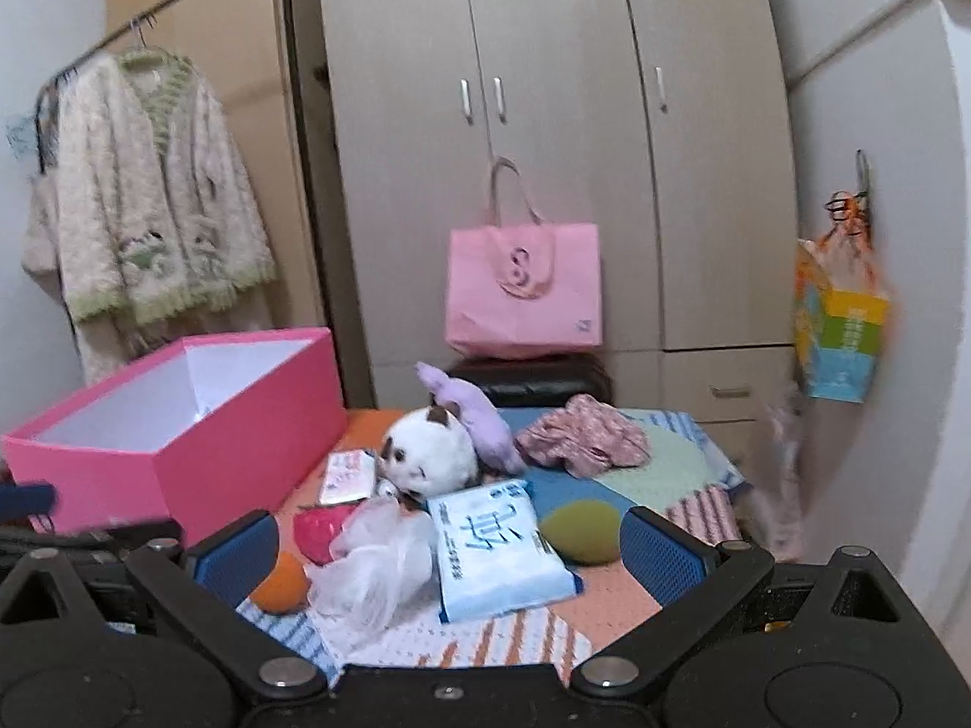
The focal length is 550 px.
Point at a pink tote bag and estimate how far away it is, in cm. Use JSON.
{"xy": [523, 286], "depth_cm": 108.4}
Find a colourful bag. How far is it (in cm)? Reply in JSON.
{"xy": [844, 302], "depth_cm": 67.3}
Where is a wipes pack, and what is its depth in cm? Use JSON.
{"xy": [494, 560], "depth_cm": 32.3}
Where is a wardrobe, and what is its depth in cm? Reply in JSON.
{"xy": [588, 35], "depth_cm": 97.2}
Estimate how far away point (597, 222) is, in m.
1.119
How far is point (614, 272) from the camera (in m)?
1.149
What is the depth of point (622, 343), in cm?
120.3
